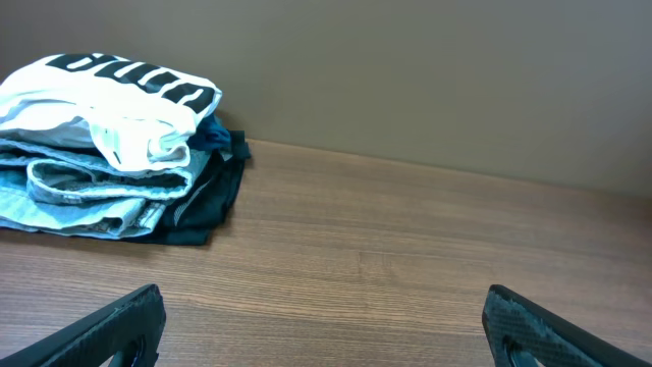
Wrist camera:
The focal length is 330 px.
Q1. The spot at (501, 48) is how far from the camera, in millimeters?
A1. Estimated at 544 mm.

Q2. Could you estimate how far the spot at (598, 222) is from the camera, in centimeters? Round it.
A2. About 57 cm.

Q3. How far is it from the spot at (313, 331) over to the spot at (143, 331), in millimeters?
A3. They're about 224 mm apart.

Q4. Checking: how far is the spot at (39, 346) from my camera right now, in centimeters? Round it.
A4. That's 6 cm.

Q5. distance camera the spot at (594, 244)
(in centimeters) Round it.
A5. The depth is 51 cm.

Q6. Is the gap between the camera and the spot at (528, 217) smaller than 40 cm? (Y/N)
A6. N.

